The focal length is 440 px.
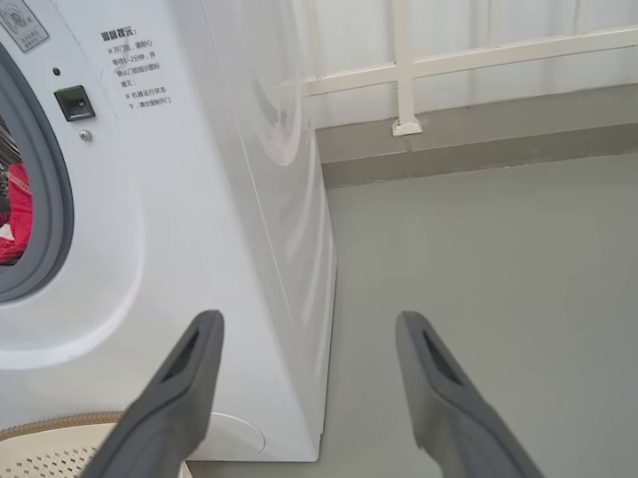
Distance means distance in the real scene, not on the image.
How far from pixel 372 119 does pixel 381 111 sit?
0.098ft

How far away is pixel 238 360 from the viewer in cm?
40.2

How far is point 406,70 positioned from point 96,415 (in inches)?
36.39

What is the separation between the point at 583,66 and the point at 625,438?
35.56 inches

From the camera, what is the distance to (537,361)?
0.583 meters

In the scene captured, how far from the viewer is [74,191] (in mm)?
334

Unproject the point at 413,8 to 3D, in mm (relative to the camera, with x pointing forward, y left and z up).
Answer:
(987, -208, 513)

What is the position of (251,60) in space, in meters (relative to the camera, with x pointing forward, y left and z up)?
(0.373, 0.058, 0.153)

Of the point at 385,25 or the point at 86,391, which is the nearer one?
the point at 86,391

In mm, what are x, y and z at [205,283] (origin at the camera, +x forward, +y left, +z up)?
(350, 92, -36)

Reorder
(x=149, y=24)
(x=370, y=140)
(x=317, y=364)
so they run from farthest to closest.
1. (x=370, y=140)
2. (x=317, y=364)
3. (x=149, y=24)

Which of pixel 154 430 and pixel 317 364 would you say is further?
pixel 317 364

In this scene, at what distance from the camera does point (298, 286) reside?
0.485 metres

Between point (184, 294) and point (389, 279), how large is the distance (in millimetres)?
476

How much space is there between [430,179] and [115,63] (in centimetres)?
85.9

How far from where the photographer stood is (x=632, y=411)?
504 mm

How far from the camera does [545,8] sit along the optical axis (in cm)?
96.5

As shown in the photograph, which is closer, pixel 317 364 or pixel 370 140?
pixel 317 364

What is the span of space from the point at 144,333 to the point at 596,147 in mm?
979

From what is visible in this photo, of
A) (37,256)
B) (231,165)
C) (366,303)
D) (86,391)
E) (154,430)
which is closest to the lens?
(154,430)

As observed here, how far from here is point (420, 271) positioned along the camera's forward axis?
77.3 centimetres

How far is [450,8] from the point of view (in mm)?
981

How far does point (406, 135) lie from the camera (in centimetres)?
108.0
